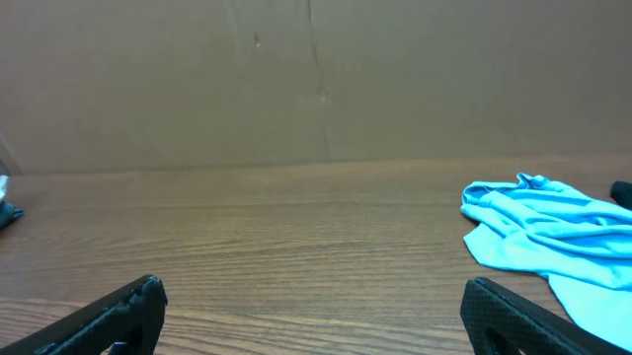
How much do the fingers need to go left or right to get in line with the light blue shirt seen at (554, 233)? Maybe 262 millimeters to the right.
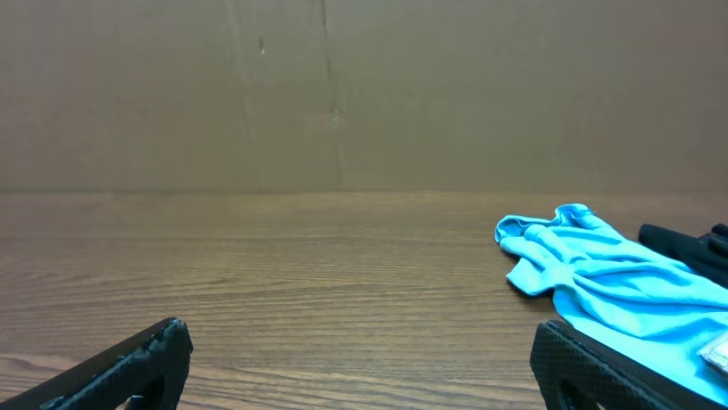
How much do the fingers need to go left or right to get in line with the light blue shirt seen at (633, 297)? Maybe 243 millimeters to the right.
